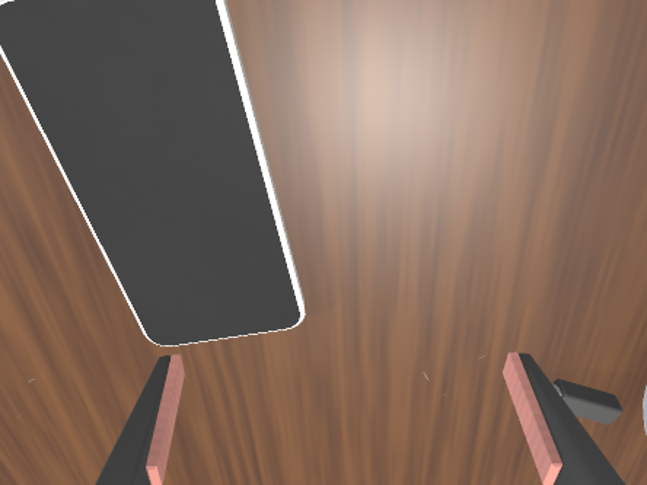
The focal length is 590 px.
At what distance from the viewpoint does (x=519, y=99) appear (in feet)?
0.669

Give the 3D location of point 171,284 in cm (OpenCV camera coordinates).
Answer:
(-6.1, 1.7, 23.4)

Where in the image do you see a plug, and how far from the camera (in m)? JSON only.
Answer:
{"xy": [589, 402], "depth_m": 0.281}

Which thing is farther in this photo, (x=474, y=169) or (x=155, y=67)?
(x=474, y=169)

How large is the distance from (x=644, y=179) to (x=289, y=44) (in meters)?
0.139

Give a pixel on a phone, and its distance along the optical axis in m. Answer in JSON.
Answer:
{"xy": [158, 142], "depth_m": 0.199}

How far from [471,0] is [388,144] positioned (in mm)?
52

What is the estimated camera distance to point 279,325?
24.9 centimetres

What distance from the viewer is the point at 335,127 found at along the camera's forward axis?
207 mm

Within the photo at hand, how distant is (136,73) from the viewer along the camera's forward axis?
0.185 m

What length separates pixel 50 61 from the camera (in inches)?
7.16

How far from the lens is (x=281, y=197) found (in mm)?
222

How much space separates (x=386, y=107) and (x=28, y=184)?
133 mm

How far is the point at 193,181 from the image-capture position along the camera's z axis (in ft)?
0.681

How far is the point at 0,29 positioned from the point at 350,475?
0.899ft

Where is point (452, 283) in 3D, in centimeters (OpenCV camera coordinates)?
(5.4, 1.7, 25.0)

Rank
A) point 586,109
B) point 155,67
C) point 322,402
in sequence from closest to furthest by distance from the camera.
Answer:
point 155,67 → point 586,109 → point 322,402

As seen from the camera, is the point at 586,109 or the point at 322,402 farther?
the point at 322,402

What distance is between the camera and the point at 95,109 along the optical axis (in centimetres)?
19.1
